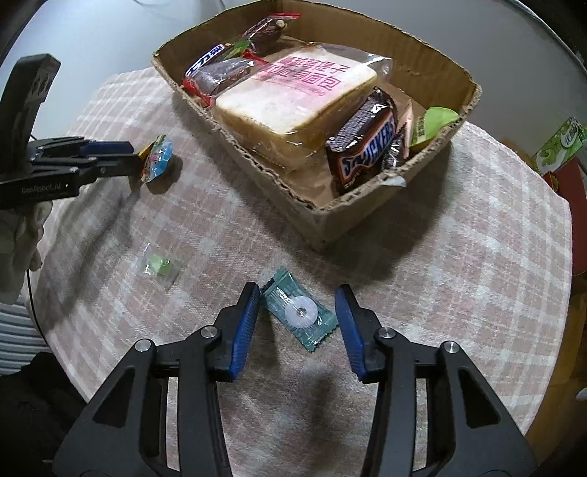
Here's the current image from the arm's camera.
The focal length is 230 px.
Depth comparison between the spot at column 162, row 289 and the spot at column 138, row 178: which is farther?
A) the spot at column 138, row 178 B) the spot at column 162, row 289
A

Does the spot at column 374, row 268 appear closer to the camera than the spot at column 224, row 188 in this picture?
A) No B) Yes
B

How much distance separates the camera from the spot at column 104, row 246?
A) 35 millimeters B) 56 millimeters C) 91 millimeters D) 148 millimeters
D

Is the spot at column 275, row 90 nearer to the point the photo was taken from than the spot at column 315, row 418?
A) No B) Yes
A

Please estimate how far the spot at column 275, row 90 lies from the spot at column 315, row 418.
A) 208 millimeters B) 128 millimeters C) 552 millimeters D) 339 millimeters
A

